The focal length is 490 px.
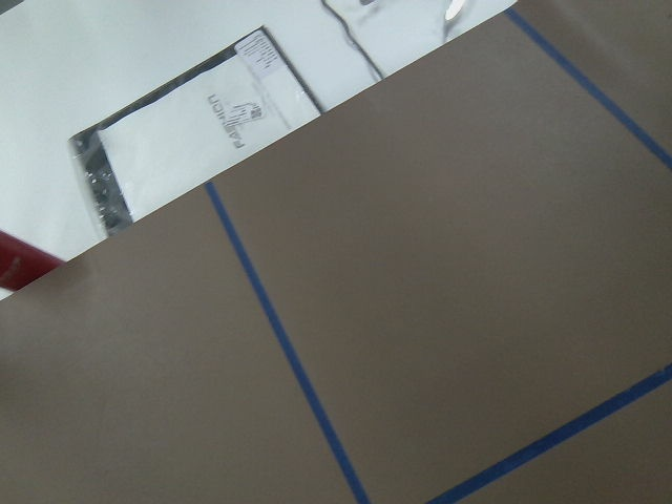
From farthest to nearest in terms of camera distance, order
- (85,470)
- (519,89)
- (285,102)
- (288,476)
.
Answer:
1. (285,102)
2. (519,89)
3. (85,470)
4. (288,476)

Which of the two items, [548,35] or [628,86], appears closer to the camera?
[628,86]

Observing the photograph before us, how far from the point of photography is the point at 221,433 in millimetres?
452

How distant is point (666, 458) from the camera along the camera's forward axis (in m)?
0.370

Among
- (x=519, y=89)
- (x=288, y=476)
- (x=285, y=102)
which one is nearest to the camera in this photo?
(x=288, y=476)

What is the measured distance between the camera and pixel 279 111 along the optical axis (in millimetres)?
702

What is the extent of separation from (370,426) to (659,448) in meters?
0.226

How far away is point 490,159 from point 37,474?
21.58 inches

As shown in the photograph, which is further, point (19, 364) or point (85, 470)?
point (19, 364)

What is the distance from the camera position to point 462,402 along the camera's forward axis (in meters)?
0.417

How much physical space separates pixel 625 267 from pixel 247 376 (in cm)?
35.7

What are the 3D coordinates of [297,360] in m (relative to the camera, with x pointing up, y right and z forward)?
(-0.100, -0.037, 0.462)

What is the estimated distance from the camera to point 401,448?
1.359ft

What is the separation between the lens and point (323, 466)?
16.64 inches

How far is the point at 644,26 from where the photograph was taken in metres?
0.510

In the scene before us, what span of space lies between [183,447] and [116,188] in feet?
1.367

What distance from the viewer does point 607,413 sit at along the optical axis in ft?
1.282

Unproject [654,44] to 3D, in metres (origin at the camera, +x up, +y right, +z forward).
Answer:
(0.217, 0.328, 0.500)

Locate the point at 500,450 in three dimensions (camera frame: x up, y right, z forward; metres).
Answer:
(-0.160, 0.133, 0.397)

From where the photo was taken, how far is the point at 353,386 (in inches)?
17.39

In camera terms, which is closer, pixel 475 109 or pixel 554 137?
pixel 554 137

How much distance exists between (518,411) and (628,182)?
0.237 m

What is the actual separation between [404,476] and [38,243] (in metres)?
0.607
